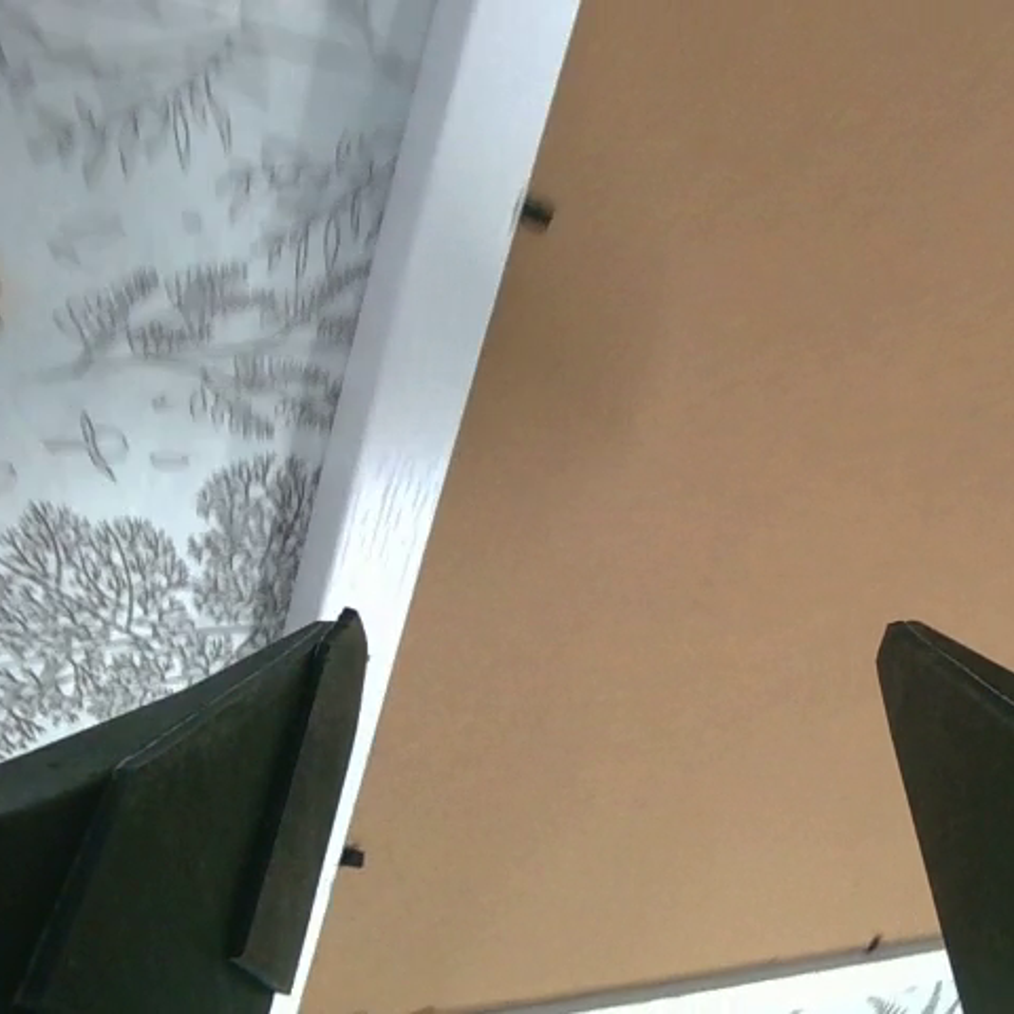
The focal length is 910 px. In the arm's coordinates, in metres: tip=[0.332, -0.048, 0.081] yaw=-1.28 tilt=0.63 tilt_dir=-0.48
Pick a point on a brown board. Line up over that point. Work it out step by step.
Brown board: pixel (987, 339)
Spot straight below the gripper: (484, 481)
Offset right in the image ≈ 0.148 m
Offset up in the image ≈ 0.018 m
Image right, in the arm's axes = (cos(yaw), sin(yaw)) = (cos(-1.28), sin(-1.28)) = (0.287, -0.958)
Image up, in the arm's axes = (-sin(yaw), cos(yaw)) = (0.958, 0.287)
Move = offset right × image right + offset up × image up = 0.148 × (0.287, -0.958) + 0.018 × (0.958, 0.287) = (0.060, -0.137) m
New position = tip + move = (0.332, -0.048) + (0.060, -0.137) = (0.392, -0.185) m
Distance to move = √(0.060² + (-0.137)²) = 0.150 m
Lined up already (within 0.02 m)? 0.150 ≥ 0.02, so no
